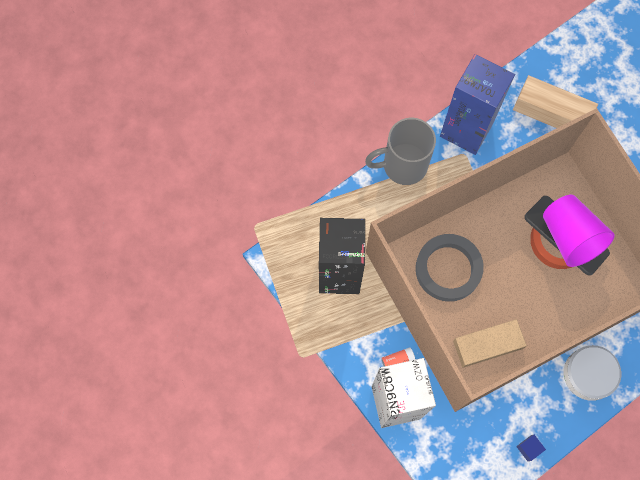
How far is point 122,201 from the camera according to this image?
246.0 cm

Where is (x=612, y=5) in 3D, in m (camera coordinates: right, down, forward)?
(0.530, -0.425, 1.699)

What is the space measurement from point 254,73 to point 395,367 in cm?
143.5

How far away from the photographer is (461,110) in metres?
1.496

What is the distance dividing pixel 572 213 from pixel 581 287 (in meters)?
0.153

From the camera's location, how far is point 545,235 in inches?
59.77

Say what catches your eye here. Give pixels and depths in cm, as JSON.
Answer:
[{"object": "mug", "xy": [407, 146], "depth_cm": 161.9}]

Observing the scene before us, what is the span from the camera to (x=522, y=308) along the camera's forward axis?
154.2 cm

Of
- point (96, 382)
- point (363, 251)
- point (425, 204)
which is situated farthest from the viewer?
point (96, 382)

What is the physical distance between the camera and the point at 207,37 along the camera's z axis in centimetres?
259.0

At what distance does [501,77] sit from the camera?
144.0 cm

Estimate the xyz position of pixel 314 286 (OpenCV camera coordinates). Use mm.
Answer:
(-9, 77, 1556)

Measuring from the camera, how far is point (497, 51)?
2.578 metres

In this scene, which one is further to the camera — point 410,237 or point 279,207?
point 279,207

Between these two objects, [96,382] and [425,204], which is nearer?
[425,204]

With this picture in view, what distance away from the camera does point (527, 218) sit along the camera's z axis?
1525 mm

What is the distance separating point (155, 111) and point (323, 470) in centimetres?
104.4

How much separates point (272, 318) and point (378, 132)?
57.7 centimetres
